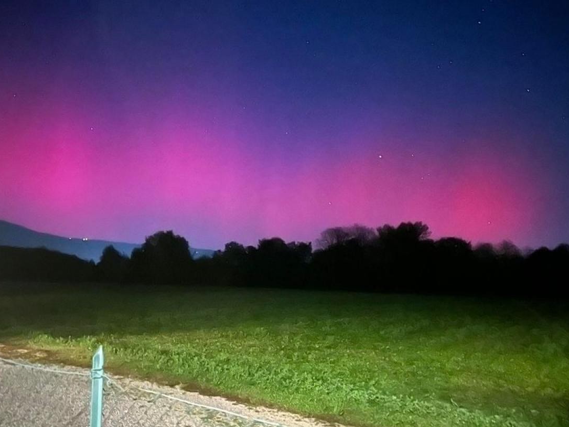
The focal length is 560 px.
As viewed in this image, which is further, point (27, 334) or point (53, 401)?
point (27, 334)

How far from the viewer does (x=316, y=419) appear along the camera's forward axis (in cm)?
692

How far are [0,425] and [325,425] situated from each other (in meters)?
3.61

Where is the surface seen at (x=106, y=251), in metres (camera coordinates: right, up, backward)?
(-13.32, -2.87, -42.07)

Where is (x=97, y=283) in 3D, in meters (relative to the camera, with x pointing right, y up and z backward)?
(-12.04, -4.48, -36.07)

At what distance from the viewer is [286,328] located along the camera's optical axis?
16035 mm

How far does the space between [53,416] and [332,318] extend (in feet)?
44.1

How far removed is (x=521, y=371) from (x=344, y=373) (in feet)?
12.6

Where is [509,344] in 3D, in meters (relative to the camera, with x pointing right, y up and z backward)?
(5.82, -3.41, -14.58)

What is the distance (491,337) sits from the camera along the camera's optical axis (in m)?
15.9

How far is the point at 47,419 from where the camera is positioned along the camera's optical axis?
243 inches

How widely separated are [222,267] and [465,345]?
31631mm

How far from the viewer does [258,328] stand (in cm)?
1597

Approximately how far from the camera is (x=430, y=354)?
1254cm

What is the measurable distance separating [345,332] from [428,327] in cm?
335

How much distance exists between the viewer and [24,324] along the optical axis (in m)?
14.5

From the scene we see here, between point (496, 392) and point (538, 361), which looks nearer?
point (496, 392)

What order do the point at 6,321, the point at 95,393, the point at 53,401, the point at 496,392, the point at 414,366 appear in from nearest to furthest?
the point at 95,393 → the point at 53,401 → the point at 496,392 → the point at 414,366 → the point at 6,321

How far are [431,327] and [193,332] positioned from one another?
24.9ft

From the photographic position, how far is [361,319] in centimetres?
1861

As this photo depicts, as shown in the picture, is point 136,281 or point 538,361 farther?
point 136,281

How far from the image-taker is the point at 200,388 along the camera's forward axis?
8.26 metres

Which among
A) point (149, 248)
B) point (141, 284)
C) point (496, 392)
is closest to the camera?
point (496, 392)
